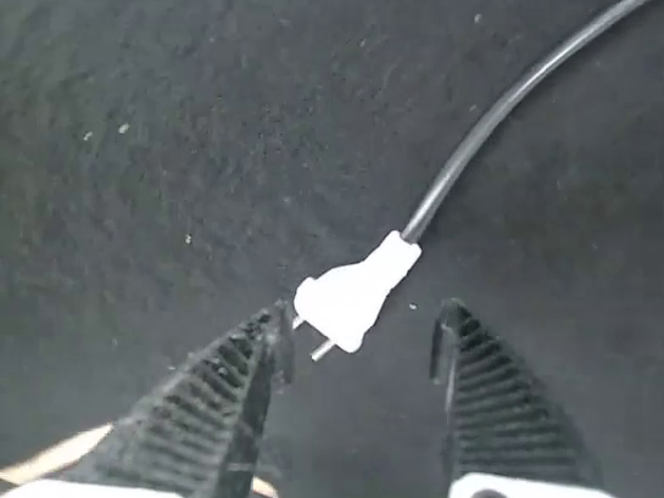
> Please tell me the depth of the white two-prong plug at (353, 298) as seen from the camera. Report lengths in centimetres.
17.2 cm
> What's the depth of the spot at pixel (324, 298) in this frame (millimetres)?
173 mm
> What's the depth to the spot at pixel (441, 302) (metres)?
0.173 m
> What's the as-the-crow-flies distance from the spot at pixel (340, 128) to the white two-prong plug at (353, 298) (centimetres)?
5.3 cm
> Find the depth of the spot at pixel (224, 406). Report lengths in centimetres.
9.6 cm
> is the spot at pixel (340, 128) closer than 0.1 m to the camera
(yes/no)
No
